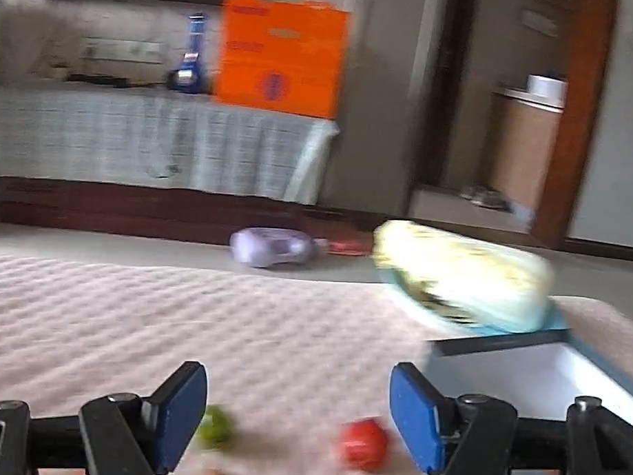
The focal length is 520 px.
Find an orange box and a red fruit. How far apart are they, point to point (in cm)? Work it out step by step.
Orange box: at (283, 52), depth ≈ 163.8 cm
Red fruit: at (363, 445), depth ≈ 30.3 cm
Offset across the image ≈ 79.9 cm
Depth offset = 163.8 - 30.3 = 133.5 cm
Total distance = √(offset across the image² + depth offset²) = √(79.9² + 133.5²) = 155.6 cm
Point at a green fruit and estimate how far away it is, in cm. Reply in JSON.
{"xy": [214, 431], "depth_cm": 30.0}
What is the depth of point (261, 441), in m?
0.325
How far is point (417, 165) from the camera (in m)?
2.325
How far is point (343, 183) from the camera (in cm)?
226.4
